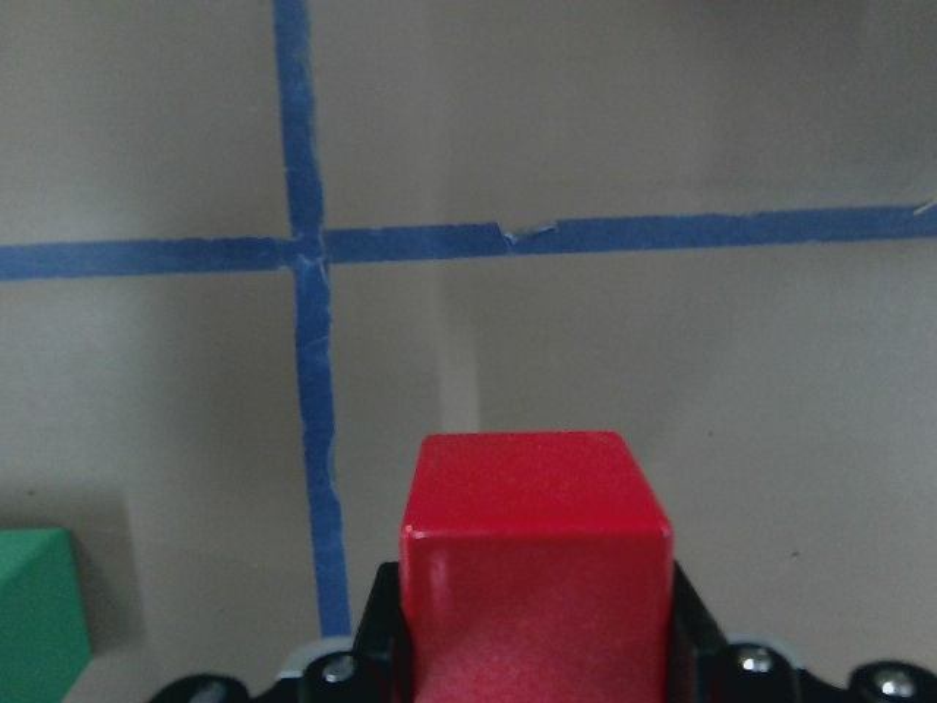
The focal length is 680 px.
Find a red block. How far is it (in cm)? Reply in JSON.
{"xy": [538, 542], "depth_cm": 12.5}
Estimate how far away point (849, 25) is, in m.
0.17
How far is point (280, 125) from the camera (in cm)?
17.2
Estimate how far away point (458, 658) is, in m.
0.11
